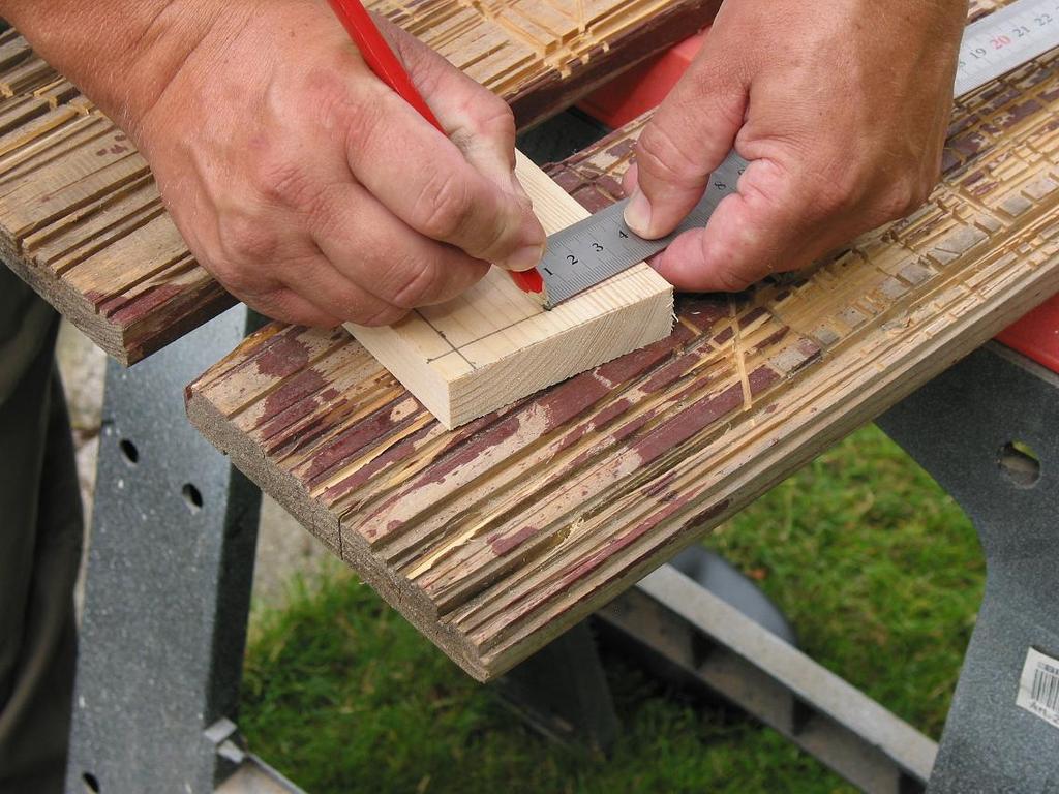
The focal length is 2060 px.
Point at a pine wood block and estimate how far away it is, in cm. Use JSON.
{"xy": [518, 328], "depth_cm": 65.2}
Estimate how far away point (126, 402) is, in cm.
84.9
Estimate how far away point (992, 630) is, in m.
0.755
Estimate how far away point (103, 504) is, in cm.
87.4
